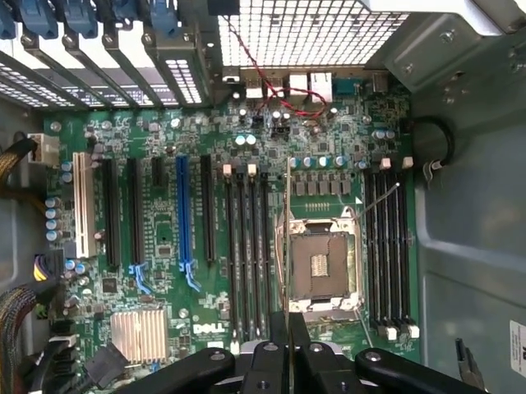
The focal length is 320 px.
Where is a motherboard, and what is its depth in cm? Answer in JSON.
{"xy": [196, 223], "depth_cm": 28.4}
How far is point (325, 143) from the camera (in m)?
0.291
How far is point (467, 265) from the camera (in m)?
0.233
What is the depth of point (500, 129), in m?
0.196
